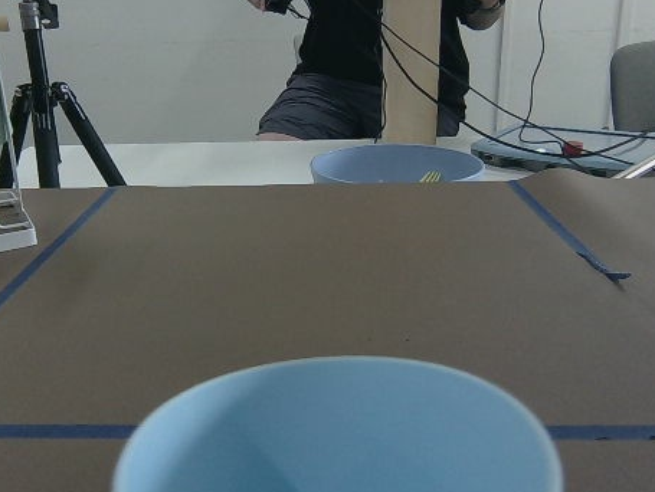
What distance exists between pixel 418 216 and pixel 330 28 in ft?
3.531

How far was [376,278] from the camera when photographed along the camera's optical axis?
460 millimetres

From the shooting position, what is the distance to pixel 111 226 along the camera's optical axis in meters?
0.560

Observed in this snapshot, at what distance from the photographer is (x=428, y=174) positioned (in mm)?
840

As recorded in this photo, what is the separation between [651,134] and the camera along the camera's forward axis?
3.809 feet

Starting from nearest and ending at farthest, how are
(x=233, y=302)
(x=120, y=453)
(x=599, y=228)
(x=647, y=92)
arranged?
(x=120, y=453)
(x=233, y=302)
(x=599, y=228)
(x=647, y=92)

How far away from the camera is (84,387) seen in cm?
33.6

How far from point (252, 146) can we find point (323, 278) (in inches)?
34.64

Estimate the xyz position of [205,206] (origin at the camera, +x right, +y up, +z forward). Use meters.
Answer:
(-0.113, 0.037, 0.613)

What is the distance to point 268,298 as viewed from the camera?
43.2 centimetres

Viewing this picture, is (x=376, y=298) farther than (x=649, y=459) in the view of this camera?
Yes

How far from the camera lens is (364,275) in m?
0.465

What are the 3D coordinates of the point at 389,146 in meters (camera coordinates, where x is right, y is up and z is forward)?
(0.080, 0.129, 0.868)

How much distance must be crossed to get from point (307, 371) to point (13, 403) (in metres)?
0.200

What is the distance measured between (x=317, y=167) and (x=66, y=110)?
0.332 metres

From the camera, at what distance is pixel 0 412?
1.036 ft

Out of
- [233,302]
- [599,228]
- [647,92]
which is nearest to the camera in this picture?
[233,302]

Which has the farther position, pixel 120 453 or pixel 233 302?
pixel 233 302

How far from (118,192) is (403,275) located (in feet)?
1.086

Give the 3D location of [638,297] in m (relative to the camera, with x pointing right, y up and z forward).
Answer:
(0.194, -0.032, 0.433)

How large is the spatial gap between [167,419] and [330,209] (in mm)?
438

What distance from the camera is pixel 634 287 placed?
0.447 metres

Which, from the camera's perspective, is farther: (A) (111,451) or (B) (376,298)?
(B) (376,298)
